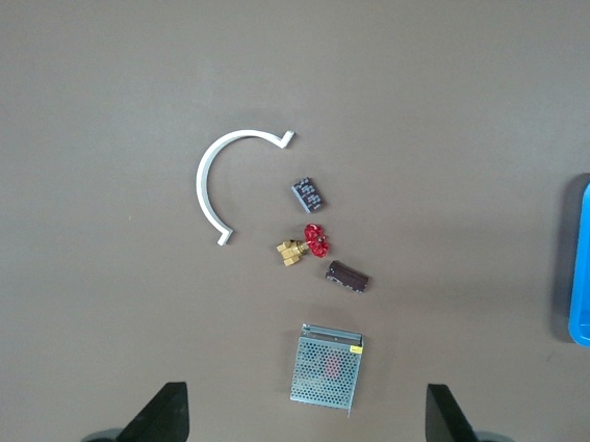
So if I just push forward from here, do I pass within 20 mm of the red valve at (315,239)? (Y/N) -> N.
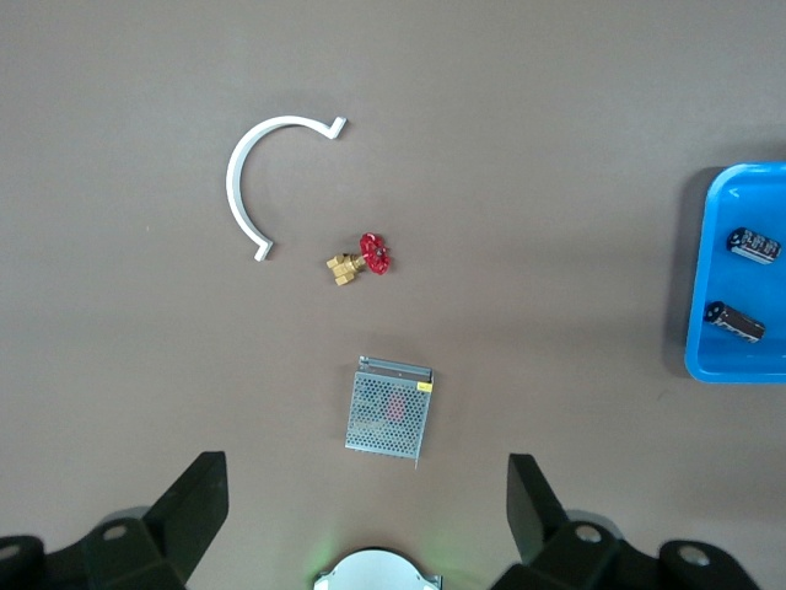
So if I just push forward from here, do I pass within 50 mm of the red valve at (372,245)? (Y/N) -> N.
